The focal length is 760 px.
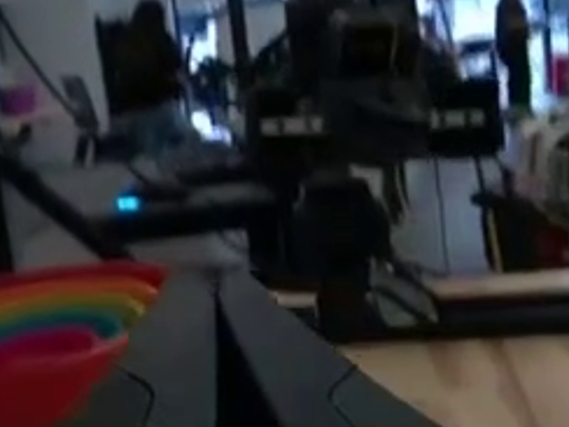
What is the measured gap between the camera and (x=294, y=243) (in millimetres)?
780

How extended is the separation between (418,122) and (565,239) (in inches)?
74.79

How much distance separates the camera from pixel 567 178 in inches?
92.74

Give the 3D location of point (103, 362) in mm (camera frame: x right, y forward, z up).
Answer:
(-124, 509, -102)

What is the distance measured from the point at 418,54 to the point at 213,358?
55.2 cm

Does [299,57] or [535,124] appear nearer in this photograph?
[299,57]

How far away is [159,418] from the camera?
6.3cm

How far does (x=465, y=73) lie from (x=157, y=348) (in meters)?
0.581

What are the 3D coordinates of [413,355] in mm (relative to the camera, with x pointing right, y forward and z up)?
(111, 727, -128)

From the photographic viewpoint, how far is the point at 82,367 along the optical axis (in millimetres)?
503

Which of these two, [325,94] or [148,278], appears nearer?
[325,94]

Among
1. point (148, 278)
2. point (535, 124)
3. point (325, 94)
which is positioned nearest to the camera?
point (325, 94)

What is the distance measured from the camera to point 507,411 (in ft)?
2.018

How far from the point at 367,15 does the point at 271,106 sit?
0.335 feet

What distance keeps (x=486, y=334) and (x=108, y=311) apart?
0.352 m

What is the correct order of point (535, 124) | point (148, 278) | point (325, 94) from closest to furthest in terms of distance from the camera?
point (325, 94), point (148, 278), point (535, 124)

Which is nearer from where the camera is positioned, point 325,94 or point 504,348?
point 325,94

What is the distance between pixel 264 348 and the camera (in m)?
0.080

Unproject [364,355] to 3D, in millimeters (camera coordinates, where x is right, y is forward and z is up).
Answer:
(69, 735, -131)

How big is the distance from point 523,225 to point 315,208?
1.709 meters

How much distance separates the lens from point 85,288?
2.247ft

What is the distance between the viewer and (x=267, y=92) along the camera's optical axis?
570 mm

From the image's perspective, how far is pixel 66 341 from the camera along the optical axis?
0.650 m
